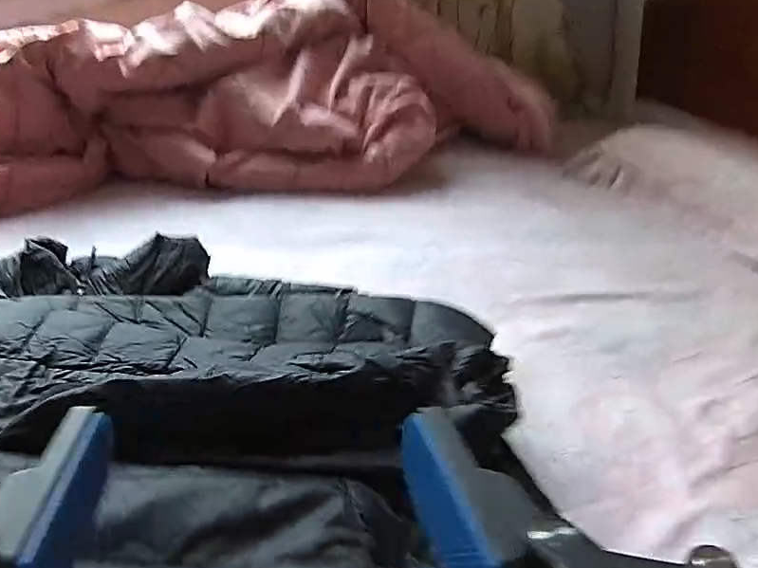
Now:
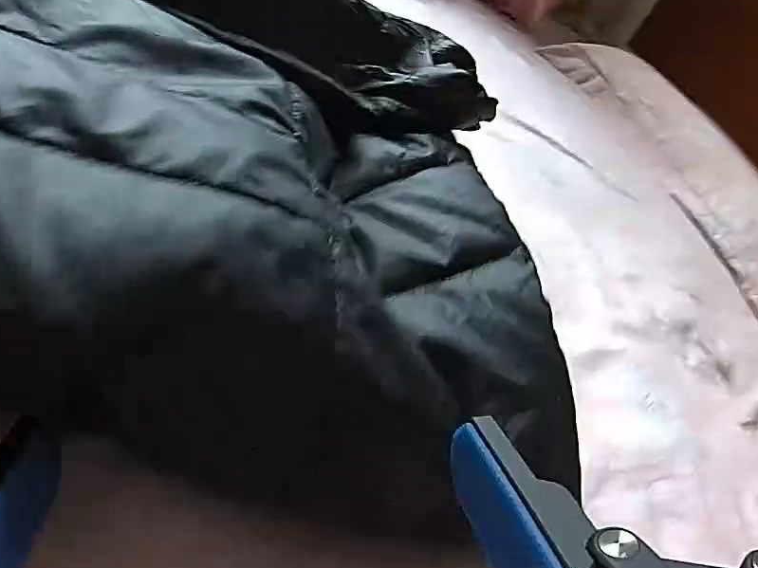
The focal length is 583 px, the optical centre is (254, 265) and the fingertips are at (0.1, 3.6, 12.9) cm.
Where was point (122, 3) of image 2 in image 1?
[204, 488]
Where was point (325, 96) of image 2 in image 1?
[378, 476]
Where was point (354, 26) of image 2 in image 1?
[385, 392]
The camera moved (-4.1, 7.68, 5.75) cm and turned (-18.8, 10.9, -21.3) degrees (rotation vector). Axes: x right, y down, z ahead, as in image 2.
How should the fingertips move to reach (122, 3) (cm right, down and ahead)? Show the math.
Same point in image 1: (204, 488)
Lens distortion: too large to triangulate
Depth ≈ 16.1 cm
Right of the camera ≈ -4.0 cm
Down from the camera ≈ -7.9 cm
Offset = (right, down, depth) − fingertips = (-4.0, -7.9, 16.1) − (0.1, 3.6, 12.9) = (-4.1, -11.5, 3.2) cm
Between the fingers? no
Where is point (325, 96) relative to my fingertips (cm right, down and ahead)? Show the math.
Same point in image 1: (378, 476)
Lens distortion: too large to triangulate
Depth ≈ 19.4 cm
Right of the camera ≈ 2.5 cm
Down from the camera ≈ -5.8 cm
Offset = (right, down, depth) − fingertips = (2.5, -5.8, 19.4) − (0.1, 3.6, 12.9) = (2.4, -9.4, 6.5) cm
Between the fingers? no
